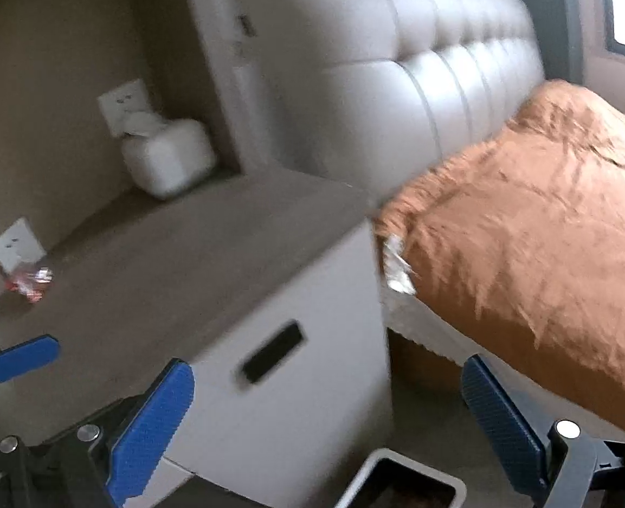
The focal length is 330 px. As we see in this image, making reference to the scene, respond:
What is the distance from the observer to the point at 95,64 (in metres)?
0.402

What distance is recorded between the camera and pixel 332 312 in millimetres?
365

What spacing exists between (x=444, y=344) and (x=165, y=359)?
50.8cm

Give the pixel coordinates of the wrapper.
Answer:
(29, 282)

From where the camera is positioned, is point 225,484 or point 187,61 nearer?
point 225,484

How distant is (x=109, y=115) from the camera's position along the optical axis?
17.98 inches

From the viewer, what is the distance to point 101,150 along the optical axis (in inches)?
18.59

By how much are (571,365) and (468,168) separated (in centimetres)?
53.4

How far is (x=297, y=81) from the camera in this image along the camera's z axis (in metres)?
0.563

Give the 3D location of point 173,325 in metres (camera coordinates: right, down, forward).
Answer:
(-0.111, 0.055, 0.244)

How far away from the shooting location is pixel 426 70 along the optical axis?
0.679 m

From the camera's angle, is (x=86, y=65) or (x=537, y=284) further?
(x=537, y=284)

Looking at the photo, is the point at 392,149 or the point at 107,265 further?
the point at 392,149

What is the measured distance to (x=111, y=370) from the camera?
0.218 m

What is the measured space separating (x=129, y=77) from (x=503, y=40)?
131.7cm

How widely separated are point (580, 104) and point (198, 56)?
145.6 cm

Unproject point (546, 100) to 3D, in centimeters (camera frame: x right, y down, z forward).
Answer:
(96.1, -65.9, 102.3)

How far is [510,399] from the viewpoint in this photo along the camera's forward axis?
7.4 centimetres
